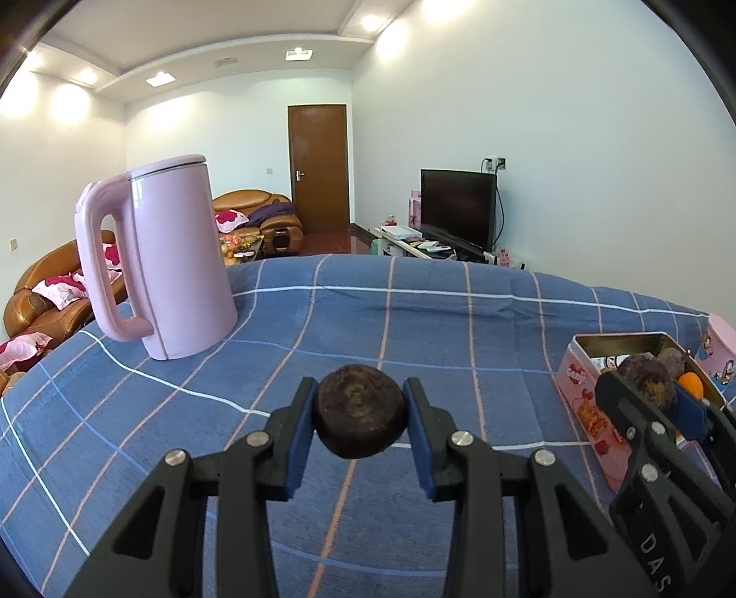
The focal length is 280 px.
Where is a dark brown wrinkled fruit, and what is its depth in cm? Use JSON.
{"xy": [360, 416], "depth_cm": 9.7}
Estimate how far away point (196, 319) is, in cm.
27.3
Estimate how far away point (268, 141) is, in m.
3.380
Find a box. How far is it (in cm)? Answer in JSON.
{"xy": [582, 391], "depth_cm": 17.7}
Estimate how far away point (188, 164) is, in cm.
21.5
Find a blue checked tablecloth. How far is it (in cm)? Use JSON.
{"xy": [414, 322], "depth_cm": 29.5}
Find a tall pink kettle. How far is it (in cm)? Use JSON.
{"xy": [161, 267], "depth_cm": 22.9}
